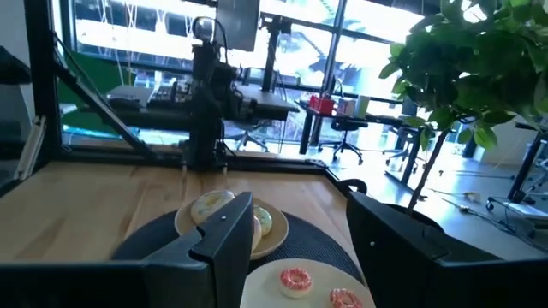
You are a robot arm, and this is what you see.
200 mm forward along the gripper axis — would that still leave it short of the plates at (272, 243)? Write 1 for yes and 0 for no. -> 1
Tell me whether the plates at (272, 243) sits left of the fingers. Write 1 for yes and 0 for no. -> 1
